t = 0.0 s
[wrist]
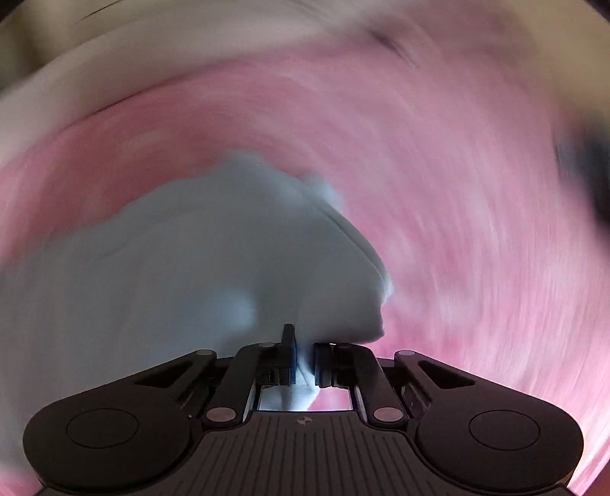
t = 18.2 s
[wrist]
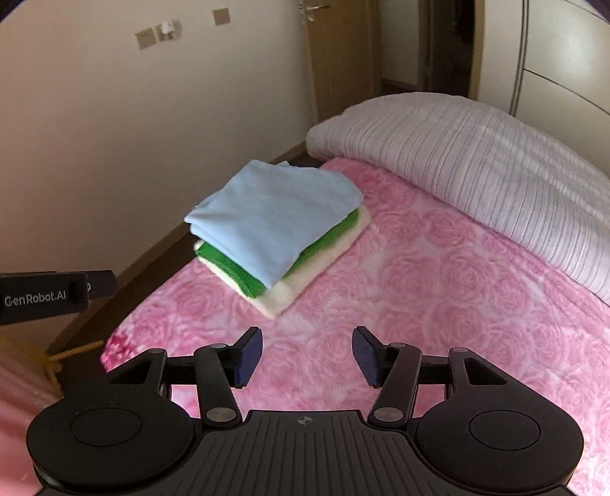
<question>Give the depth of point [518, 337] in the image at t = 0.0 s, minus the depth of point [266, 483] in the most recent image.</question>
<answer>0.151 meters</answer>
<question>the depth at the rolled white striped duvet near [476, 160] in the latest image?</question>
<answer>0.586 meters</answer>
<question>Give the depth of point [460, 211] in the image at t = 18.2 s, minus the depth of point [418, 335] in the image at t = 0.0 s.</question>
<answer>0.447 meters</answer>
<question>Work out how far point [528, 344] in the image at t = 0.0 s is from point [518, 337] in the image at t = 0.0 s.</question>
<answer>0.013 meters</answer>
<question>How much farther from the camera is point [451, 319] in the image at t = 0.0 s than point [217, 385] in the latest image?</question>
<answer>0.140 meters</answer>
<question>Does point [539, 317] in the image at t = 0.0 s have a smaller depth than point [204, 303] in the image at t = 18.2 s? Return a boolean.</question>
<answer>True</answer>
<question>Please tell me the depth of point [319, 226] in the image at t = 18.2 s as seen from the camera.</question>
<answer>0.492 meters</answer>
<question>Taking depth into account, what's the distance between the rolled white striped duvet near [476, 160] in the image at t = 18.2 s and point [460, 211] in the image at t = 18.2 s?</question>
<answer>0.141 meters</answer>
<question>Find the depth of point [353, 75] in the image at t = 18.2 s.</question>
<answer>1.760 meters</answer>
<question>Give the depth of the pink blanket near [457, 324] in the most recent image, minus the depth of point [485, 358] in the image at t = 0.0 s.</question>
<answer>0.294 meters</answer>
